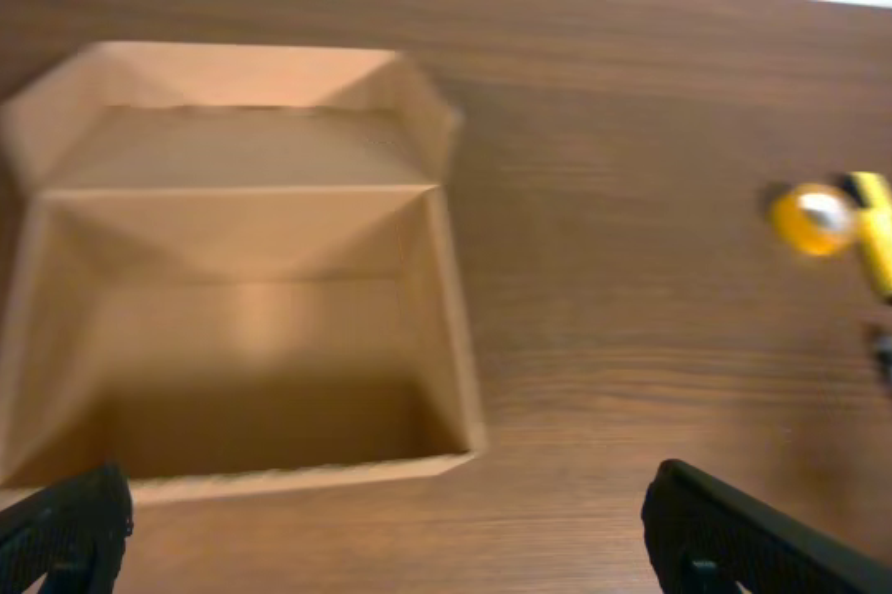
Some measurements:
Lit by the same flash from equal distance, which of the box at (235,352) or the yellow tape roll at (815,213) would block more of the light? the box
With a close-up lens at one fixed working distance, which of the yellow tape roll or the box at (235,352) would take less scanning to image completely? the yellow tape roll
